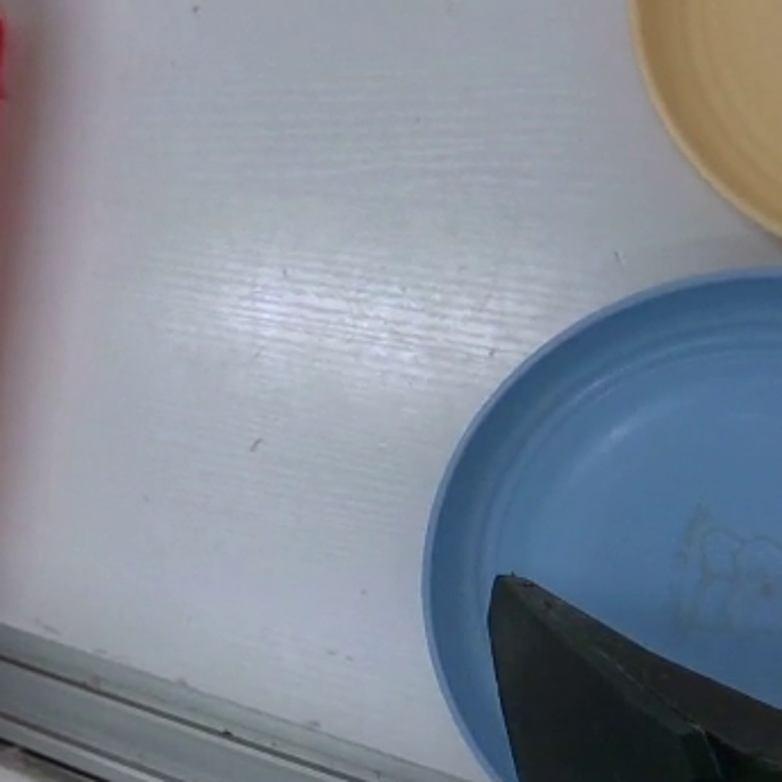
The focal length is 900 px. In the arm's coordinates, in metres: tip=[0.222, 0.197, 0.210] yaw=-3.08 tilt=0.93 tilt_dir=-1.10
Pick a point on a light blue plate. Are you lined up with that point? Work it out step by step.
Light blue plate: pixel (728, 464)
Spot straight below the gripper: (500, 519)
Error right in the picture ~ 0.071 m
Error up in the picture ~ 0.020 m
Picture right, in the arm's axes = (cos(yaw), sin(yaw)) = (cos(-3.08), sin(-3.08)) = (-0.998, -0.062)
Picture up, in the arm's axes = (-sin(yaw), cos(yaw)) = (0.062, -0.998)
Move = error right * picture right + error up * picture up = 0.071 * (-0.998, -0.062) + 0.020 * (0.062, -0.998) = (-0.070, -0.024) m
Goal = tip + move = (0.222, 0.197) + (-0.070, -0.024) = (0.152, 0.173) m
Length of the move = sqrt((-0.070)**2 + (-0.024)**2) = 0.074 m
Lined up (within 0.02 m)? 0.074 >= 0.02, so no
